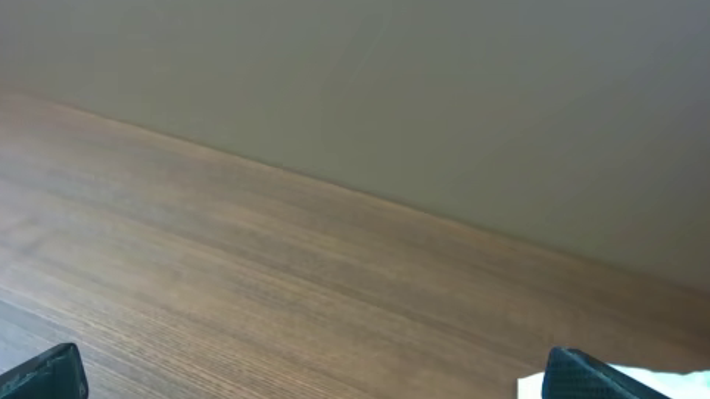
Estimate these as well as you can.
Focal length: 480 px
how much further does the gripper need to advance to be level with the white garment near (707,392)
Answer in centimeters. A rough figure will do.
Around 21 centimeters
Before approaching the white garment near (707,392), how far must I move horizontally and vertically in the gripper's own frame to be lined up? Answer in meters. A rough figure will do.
0.31 meters to the right / 0.23 meters down
